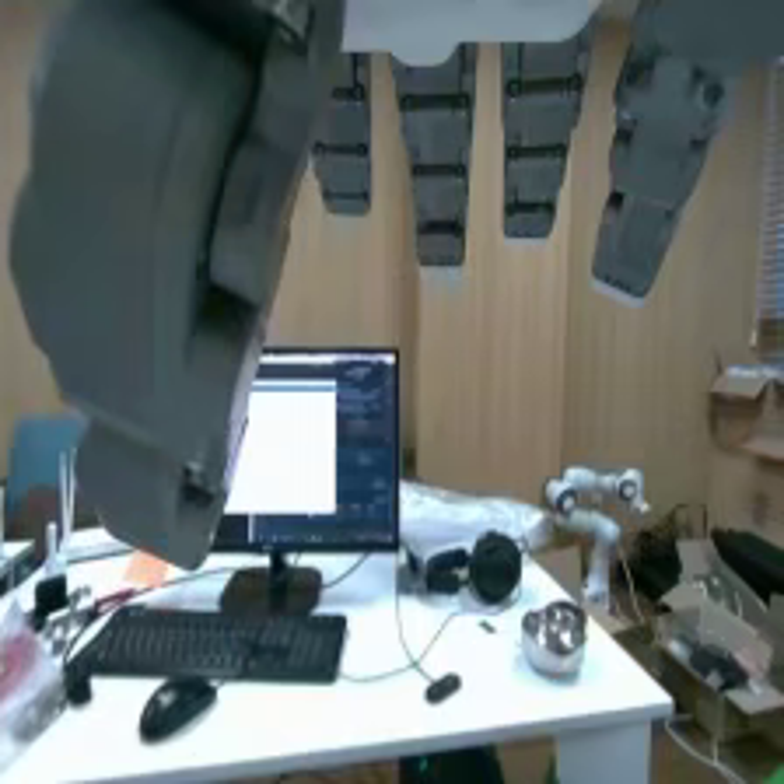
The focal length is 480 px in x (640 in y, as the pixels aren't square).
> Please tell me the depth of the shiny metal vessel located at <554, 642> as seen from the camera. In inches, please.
It's 32.0 inches away.
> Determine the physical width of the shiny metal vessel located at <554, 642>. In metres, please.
I'd say 0.104 metres.
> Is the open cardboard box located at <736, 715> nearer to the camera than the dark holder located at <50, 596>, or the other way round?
The dark holder is closer to the camera.
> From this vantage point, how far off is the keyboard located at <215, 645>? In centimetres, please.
I'd estimate 83.0 centimetres.
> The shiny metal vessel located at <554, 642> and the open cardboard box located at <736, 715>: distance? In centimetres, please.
About 151.0 centimetres apart.
